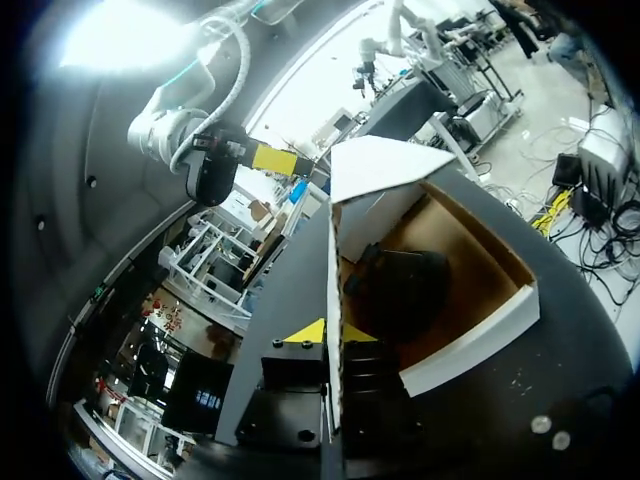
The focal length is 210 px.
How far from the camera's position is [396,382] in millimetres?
64

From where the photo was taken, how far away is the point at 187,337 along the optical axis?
2359 mm

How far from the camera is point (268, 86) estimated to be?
3.28 metres

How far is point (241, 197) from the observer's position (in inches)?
164.40

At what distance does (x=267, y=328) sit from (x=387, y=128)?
1046 millimetres

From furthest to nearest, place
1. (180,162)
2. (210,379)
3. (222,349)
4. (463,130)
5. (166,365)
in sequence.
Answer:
(222,349) > (463,130) > (210,379) > (166,365) > (180,162)

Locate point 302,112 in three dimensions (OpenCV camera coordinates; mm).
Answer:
(-581, -2919, 3854)

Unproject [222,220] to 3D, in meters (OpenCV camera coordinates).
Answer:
(-2.055, -0.518, 3.662)

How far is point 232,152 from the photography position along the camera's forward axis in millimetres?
185

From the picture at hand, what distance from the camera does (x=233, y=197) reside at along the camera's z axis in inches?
157.08

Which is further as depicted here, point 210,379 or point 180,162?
point 210,379

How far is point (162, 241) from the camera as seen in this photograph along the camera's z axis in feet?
10.02

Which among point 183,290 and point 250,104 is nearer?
point 183,290

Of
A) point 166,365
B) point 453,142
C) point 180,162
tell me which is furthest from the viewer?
point 453,142

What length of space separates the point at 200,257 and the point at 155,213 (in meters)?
1.26

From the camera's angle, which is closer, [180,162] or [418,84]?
[180,162]

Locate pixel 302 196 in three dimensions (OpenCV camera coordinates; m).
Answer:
(-0.264, -0.502, 2.023)

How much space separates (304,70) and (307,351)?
4942 mm

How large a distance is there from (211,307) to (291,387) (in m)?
3.46

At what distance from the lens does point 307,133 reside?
13.584ft

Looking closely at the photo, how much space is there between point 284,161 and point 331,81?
4648 millimetres

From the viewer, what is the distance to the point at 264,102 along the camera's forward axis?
361.2cm

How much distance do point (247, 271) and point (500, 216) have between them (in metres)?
1.99
